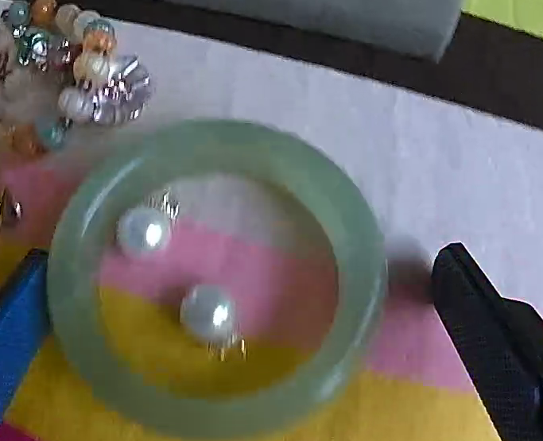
Tell me which of point (420,408) and point (206,17) sits nearer to the lens.
Point (420,408)
Estimate the distance from the camera to point (204,85).
Around 14.2 cm
Tell me the distance between the camera and point (402,439).
Around 10.9 cm
Point (402,439) is how far from point (331,5)?
Around 12.4 cm
